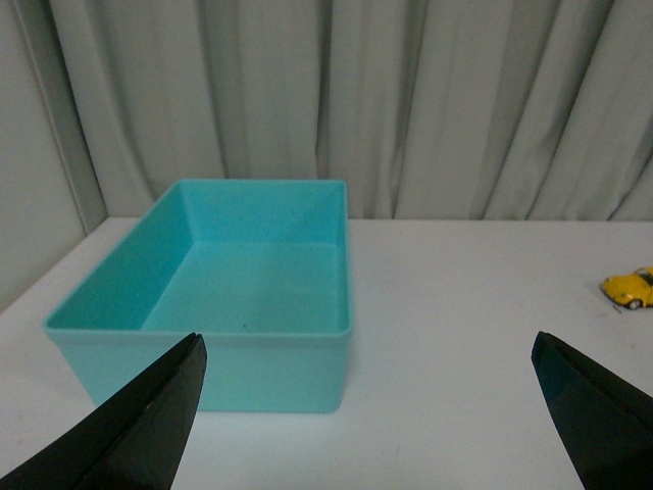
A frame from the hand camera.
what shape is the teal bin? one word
Rectangular
How distant is the toy near (633, 288) from the teal bin near (219, 292)?
approx. 20.4 in
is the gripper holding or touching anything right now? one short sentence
The gripper isn't holding or touching anything.
Range to the teal bin near (219, 292)?
approx. 20.6 in
How far off is point (113, 93) from whoever took this picture?
approx. 22.0 in
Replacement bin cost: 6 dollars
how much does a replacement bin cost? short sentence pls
A replacement bin costs 6 dollars.
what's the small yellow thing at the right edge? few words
a toy car
Is the toy near (633, 288) further away from the camera than point (578, 374)?
yes
